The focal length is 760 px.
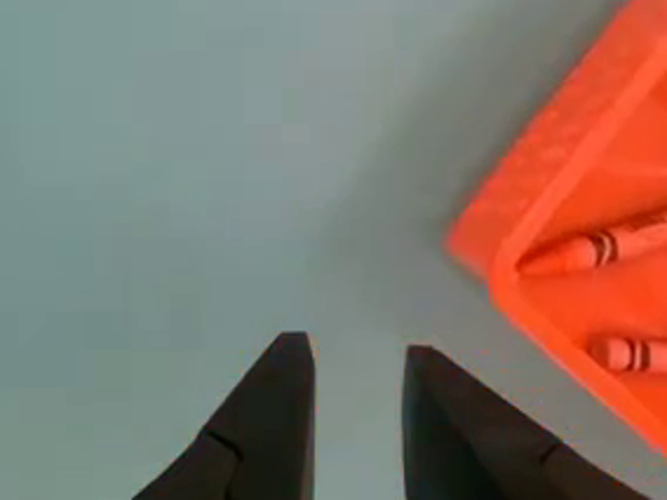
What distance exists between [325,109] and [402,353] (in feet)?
0.208

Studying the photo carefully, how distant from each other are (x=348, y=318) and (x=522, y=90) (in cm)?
7.2

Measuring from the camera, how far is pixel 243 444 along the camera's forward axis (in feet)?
0.243

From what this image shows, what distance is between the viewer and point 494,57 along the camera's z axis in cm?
19.2

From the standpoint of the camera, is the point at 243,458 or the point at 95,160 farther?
the point at 95,160

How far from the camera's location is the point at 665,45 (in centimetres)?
13.8

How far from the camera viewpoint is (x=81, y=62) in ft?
0.540

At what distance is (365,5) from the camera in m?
0.182

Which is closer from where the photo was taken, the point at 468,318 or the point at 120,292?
the point at 120,292

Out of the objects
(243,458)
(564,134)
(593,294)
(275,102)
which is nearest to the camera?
(243,458)

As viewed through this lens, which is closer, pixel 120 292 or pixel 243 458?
pixel 243 458

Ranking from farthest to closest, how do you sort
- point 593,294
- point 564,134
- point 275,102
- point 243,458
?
point 593,294
point 275,102
point 564,134
point 243,458

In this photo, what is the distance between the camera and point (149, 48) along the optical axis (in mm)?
168

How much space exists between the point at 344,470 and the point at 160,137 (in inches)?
3.68

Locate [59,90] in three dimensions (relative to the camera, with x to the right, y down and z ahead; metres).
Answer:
(-0.060, -0.035, 0.164)

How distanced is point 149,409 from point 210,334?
0.023 metres

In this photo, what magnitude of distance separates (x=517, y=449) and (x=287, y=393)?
0.026 metres

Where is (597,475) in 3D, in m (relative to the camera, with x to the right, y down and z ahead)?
(0.023, 0.020, 0.070)

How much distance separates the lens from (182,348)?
177 millimetres

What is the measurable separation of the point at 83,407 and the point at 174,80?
0.078m

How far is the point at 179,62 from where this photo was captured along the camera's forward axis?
17.1 cm

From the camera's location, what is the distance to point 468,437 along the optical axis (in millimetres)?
76

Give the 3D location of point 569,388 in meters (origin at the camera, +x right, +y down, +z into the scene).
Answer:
(0.063, 0.037, 0.208)
